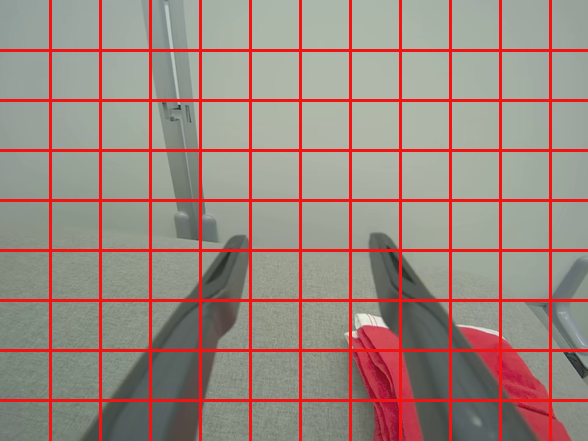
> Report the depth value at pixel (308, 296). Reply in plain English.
The estimated depth of pixel (308, 296) from the camera is 36.3 cm.
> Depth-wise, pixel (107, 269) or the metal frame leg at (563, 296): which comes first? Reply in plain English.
Of pixel (107, 269) and the metal frame leg at (563, 296), the shallower in depth is pixel (107, 269).
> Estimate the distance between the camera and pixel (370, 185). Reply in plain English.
The distance from the camera to pixel (370, 185) is 68.1 cm.
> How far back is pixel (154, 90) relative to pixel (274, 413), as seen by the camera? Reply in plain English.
Along the optical axis, pixel (154, 90) lies beyond pixel (274, 413) by 39.1 cm.
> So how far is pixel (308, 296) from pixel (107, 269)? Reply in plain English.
The distance of pixel (308, 296) from pixel (107, 269) is about 25.7 cm.
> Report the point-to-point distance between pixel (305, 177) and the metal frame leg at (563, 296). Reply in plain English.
Measured in 3D, the distance from pixel (305, 177) to the metal frame leg at (563, 296) is 72.3 cm.
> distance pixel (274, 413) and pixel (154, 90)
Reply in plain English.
The Euclidean distance from pixel (274, 413) to pixel (154, 90) measures 64.5 cm.
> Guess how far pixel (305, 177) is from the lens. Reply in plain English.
Pixel (305, 177) appears at a camera distance of 69.0 cm.
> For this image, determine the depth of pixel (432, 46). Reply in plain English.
Seen from the camera, pixel (432, 46) lies at a depth of 53.4 cm.
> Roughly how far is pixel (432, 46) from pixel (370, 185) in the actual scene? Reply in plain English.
From pixel (432, 46) to pixel (370, 185) it is 28.8 cm.
